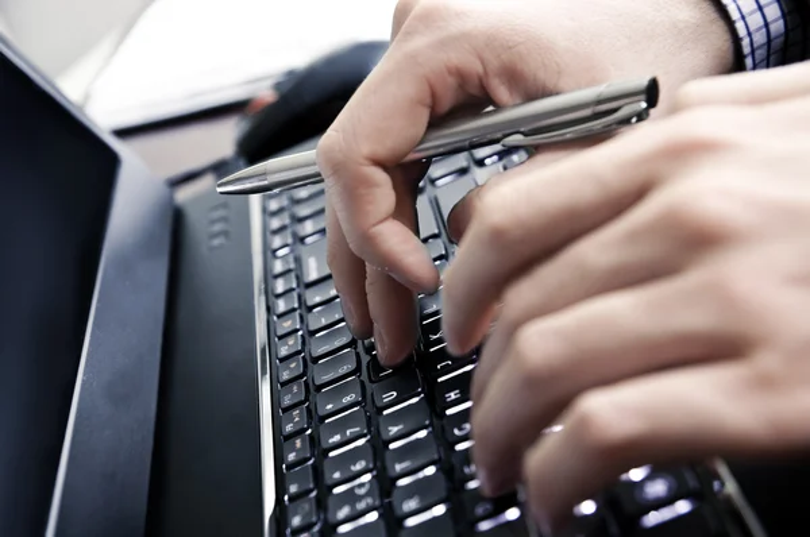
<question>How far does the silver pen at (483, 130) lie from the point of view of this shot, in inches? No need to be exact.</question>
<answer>around 14 in</answer>
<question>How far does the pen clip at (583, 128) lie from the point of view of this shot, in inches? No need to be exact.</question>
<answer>around 14 in</answer>
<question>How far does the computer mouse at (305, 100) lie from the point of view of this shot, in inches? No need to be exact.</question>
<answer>around 21 in</answer>
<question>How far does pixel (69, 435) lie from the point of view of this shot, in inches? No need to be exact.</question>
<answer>around 15 in</answer>
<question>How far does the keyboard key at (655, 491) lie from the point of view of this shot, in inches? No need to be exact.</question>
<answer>around 12 in</answer>
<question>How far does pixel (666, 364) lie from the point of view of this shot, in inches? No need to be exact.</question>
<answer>around 11 in</answer>
